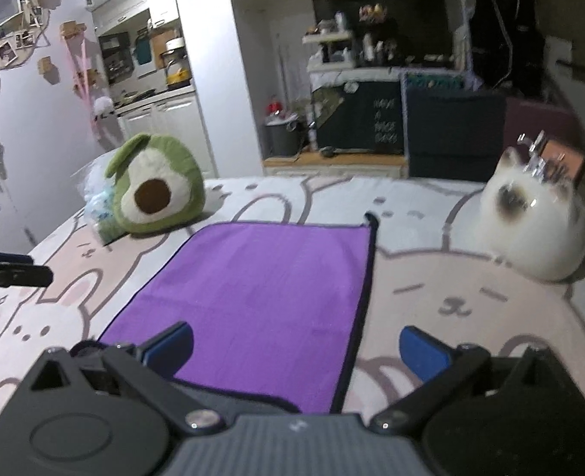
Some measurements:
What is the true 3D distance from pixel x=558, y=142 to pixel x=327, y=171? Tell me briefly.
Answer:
Best guess: 1.92 m.
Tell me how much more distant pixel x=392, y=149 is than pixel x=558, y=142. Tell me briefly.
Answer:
1.73 m farther.
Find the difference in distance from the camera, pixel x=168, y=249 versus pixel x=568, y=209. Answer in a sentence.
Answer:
The gap is 0.24 m.
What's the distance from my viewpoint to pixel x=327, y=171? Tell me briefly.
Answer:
2.18 m from the camera.
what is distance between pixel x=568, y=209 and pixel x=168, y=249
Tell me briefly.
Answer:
Best guess: 0.56 m.
